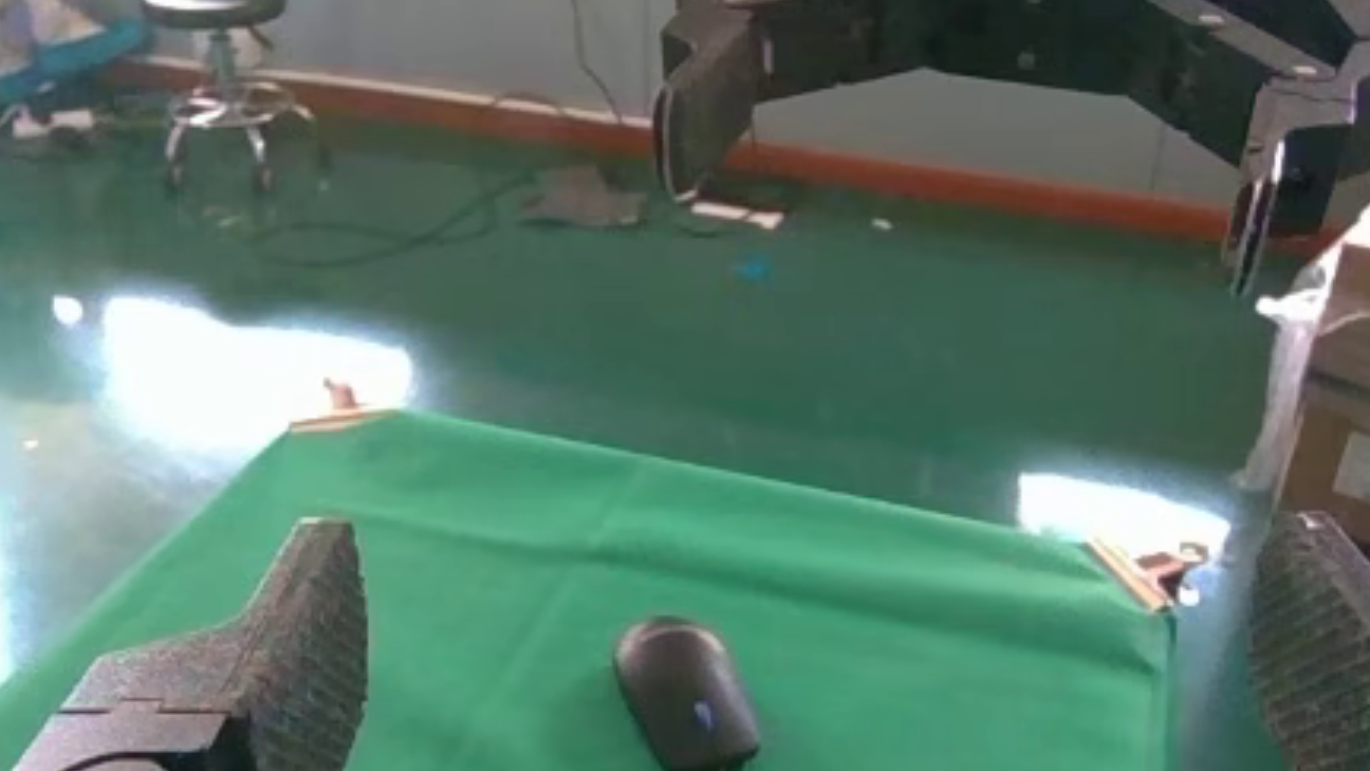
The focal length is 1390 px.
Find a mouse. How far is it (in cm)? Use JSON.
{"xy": [686, 696], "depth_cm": 71.0}
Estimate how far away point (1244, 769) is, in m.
1.785
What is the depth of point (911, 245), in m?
3.431
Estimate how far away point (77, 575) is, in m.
2.290
